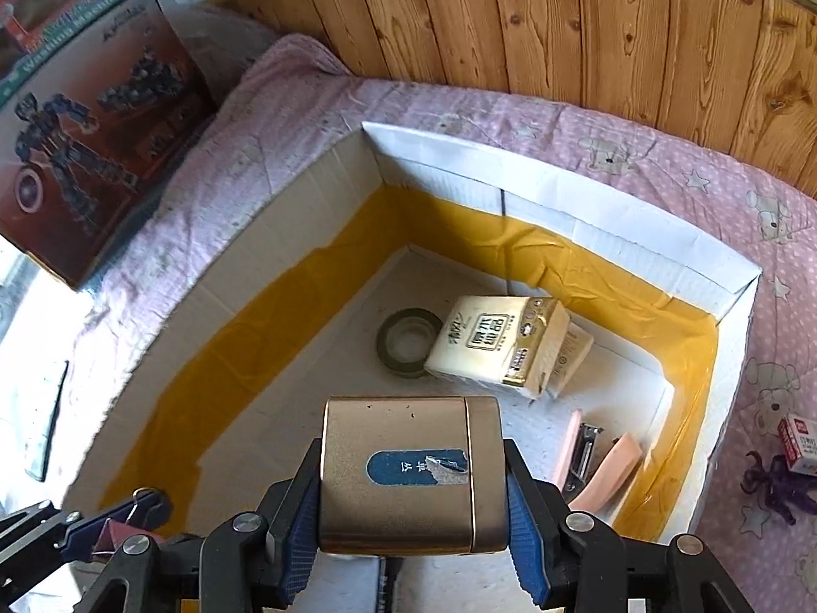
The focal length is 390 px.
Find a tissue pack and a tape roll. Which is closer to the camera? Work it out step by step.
Tissue pack: at (495, 343), depth ≈ 20.6 cm
Tape roll: at (410, 339), depth ≈ 26.0 cm
Depths: 20.6 < 26.0
Answer: tissue pack
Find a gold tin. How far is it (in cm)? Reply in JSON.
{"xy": [410, 475], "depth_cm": 10.0}
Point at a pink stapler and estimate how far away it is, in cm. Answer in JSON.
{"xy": [587, 466], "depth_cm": 18.6}
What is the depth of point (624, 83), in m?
0.296
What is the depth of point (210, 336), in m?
0.189
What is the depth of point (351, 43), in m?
0.428
